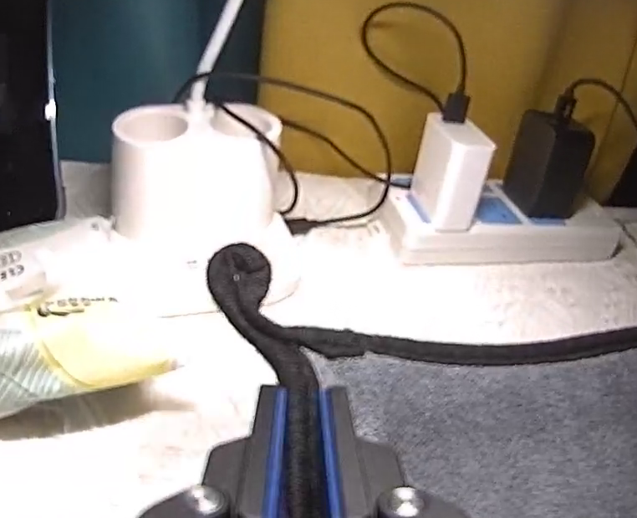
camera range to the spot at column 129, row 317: 18.0 centimetres
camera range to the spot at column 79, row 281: 19.4 centimetres
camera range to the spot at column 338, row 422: 10.4 centimetres
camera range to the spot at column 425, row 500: 7.8 centimetres
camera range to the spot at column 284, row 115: 33.5 centimetres
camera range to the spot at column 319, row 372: 13.7 centimetres
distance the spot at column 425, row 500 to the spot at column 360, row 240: 24.2 centimetres
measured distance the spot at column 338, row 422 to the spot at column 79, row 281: 13.9 centimetres
